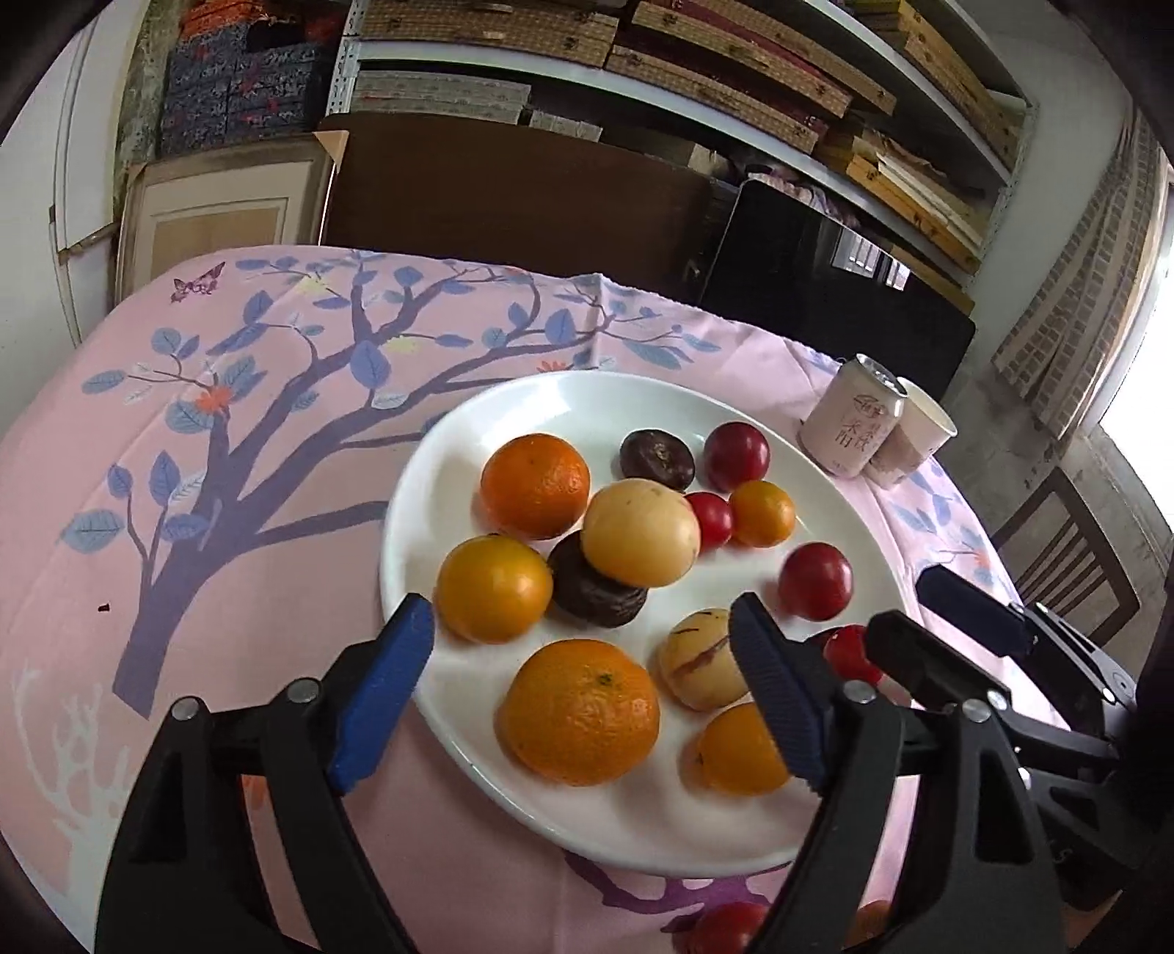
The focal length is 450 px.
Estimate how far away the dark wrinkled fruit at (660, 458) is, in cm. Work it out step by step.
Real size ≈ 4.1 cm
Edges: (620, 448), (695, 467)
Apparent size = √((695 - 620)² + (467 - 448)²) = 77 px
Distance = focal length × real size / apparent size = 450 × 4.1 / 77 = 24.0 cm
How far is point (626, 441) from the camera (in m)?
0.236
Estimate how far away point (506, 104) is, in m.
0.707
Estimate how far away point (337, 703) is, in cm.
6.9
